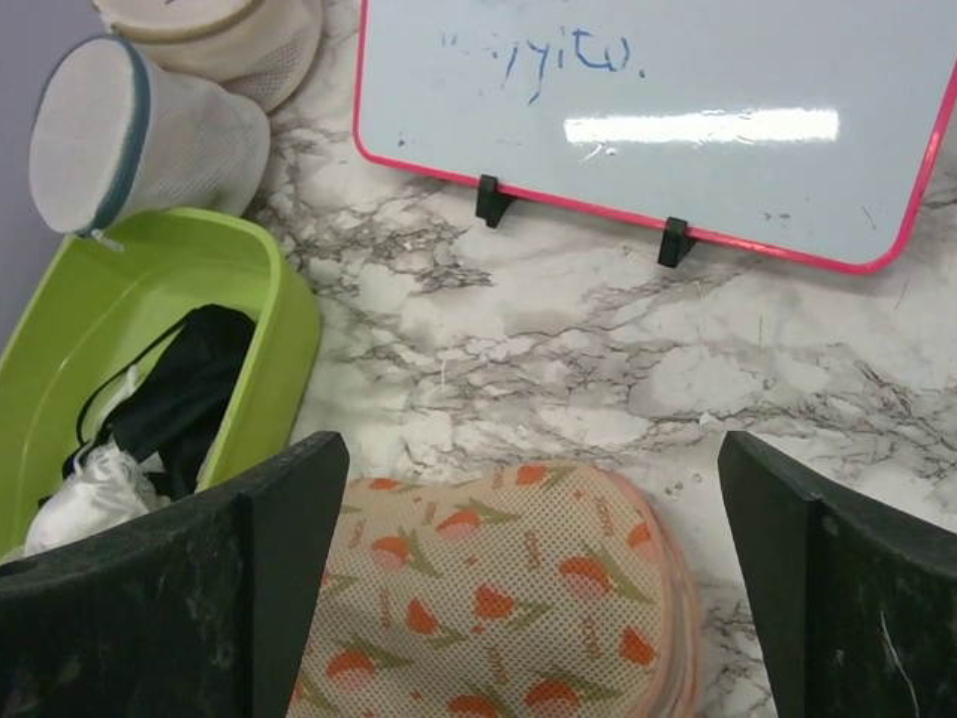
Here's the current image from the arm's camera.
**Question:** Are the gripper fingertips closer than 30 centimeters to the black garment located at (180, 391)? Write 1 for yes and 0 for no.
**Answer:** 0

